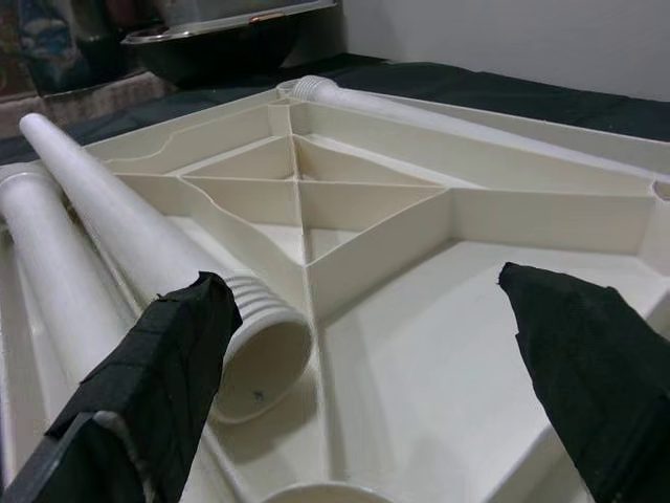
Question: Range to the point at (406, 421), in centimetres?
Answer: 16.1 cm

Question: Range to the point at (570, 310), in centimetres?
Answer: 7.3 cm

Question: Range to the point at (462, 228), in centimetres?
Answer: 25.4 cm

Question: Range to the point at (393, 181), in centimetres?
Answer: 30.0 cm

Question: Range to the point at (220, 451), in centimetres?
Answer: 15.1 cm

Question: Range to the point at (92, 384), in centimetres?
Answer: 6.1 cm

